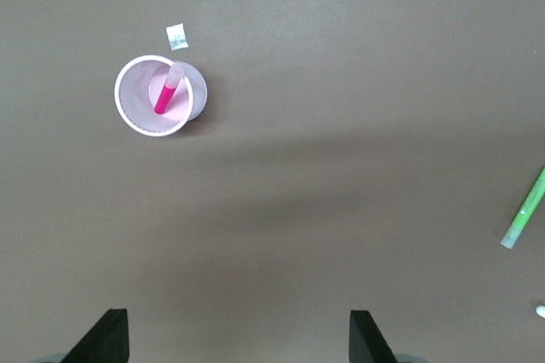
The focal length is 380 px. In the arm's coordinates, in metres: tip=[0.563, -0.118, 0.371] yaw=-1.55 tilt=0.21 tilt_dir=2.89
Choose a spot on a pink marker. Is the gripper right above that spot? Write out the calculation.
Pink marker: pixel (176, 72)
Spot straight below the gripper: (271, 143)
Gap right in the image ≈ -0.096 m
Gap up in the image ≈ 0.100 m
Image right, in the arm's axes = (cos(yaw), sin(yaw)) = (cos(-1.55), sin(-1.55)) = (0.021, -1.000)
Image up, in the arm's axes = (-sin(yaw), cos(yaw)) = (1.000, 0.021)
Move = gap right * image right + gap up * image up = -0.096 * (0.021, -1.000) + 0.100 * (1.000, 0.021) = (0.098, 0.098) m
Target = tip + move = (0.563, -0.118) + (0.098, 0.098) = (0.661, -0.020) m
Length of the move = sqrt(0.098^2 + 0.098^2) = 0.139 m
Lined up (within 0.02 m)? 0.139 >= 0.02, so no
